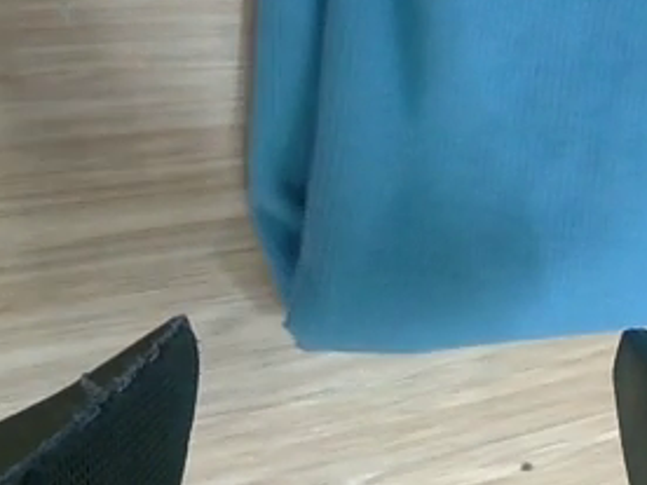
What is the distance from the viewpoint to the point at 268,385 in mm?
190

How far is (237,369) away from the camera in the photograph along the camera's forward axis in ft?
0.613

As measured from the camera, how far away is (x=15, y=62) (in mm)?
156

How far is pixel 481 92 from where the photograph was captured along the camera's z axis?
0.164m

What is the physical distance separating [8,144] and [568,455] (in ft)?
0.488

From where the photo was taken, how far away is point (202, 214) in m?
0.175

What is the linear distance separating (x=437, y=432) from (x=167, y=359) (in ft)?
0.296

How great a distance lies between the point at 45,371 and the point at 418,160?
0.255ft

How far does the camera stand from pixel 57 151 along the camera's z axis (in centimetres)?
16.2

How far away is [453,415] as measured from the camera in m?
0.209

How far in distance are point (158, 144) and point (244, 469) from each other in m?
0.071

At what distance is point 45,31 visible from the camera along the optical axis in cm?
15.6

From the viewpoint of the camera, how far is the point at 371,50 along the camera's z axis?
16.1 centimetres

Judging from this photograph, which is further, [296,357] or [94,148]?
[296,357]

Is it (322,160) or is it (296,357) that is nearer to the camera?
(322,160)

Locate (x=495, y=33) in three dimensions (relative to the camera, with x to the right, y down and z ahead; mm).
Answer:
(31, -37, 161)

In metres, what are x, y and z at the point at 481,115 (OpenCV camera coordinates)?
(0.029, -0.023, 0.166)

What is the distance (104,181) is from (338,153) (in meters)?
0.041

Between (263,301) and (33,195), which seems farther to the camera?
(263,301)

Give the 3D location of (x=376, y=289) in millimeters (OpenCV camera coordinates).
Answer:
(10, 9, 171)
